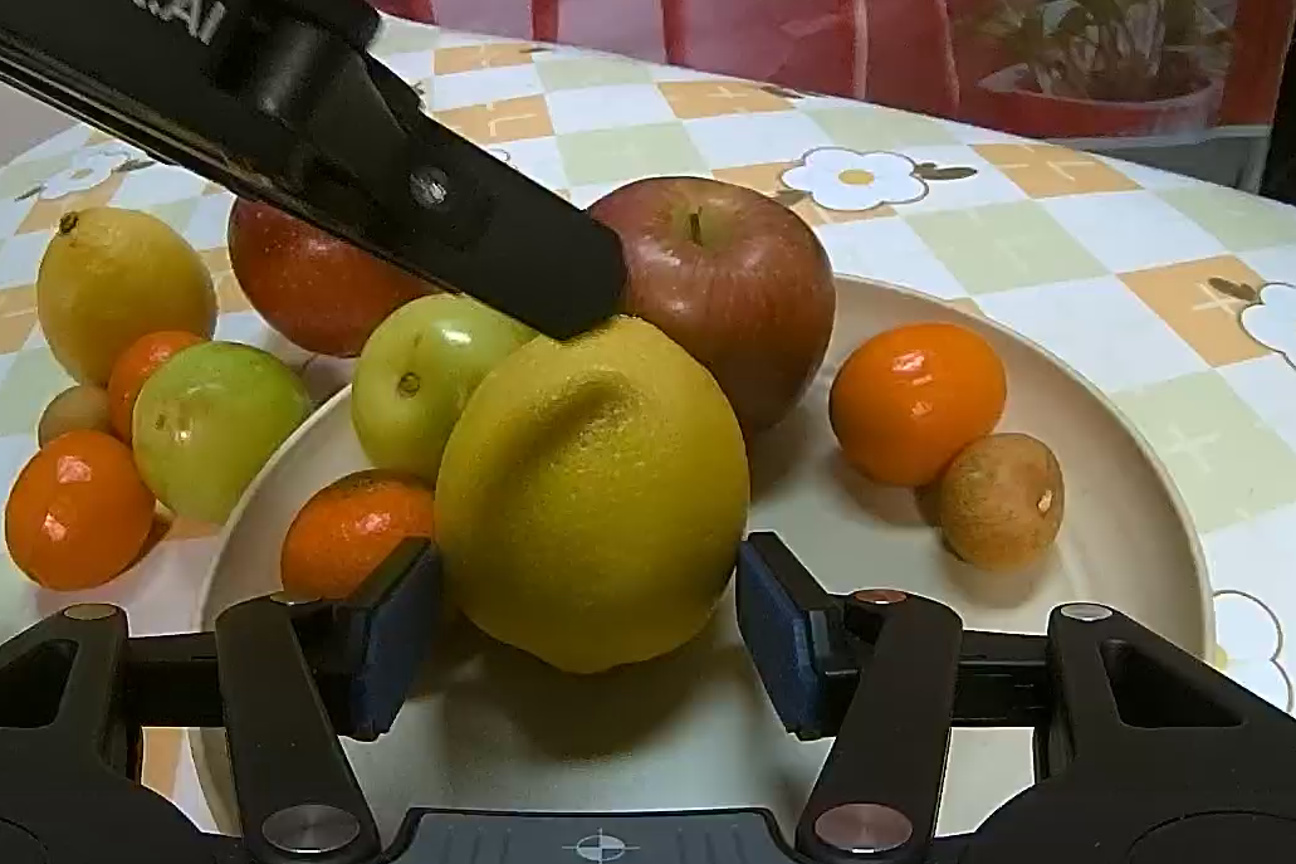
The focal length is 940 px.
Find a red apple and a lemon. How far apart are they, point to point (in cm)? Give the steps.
Red apple: at (727, 268), depth ≈ 19.2 cm
Lemon: at (593, 478), depth ≈ 12.6 cm
Offset in the image plane ≈ 4.3 cm
Depth offset = 19.2 - 12.6 = 6.6 cm
Distance = sqrt(offset in the image plane^2 + depth offset^2) = sqrt(4.3^2 + 6.6^2) = 7.9 cm
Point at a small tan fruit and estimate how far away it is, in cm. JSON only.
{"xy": [1006, 484], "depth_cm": 17.0}
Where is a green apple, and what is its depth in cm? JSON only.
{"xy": [433, 347], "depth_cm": 19.8}
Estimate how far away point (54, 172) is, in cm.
46.3
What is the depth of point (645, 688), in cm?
17.0
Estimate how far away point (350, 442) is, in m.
0.22
